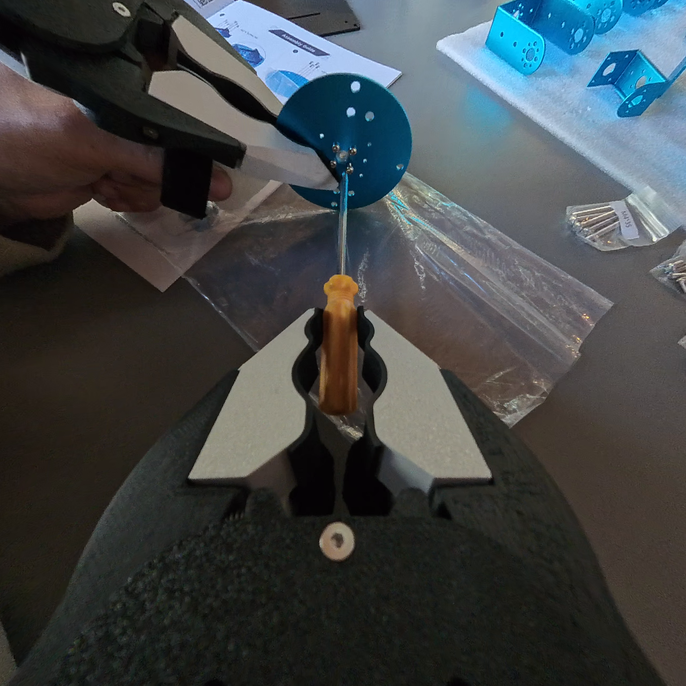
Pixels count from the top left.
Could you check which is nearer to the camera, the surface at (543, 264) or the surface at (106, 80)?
surface at (106, 80)

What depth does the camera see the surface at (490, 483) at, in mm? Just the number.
63

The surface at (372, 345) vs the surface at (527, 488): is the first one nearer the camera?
Nope.

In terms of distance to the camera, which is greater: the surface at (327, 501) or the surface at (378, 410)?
surface at (327, 501)

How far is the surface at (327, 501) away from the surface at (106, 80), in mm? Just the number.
199

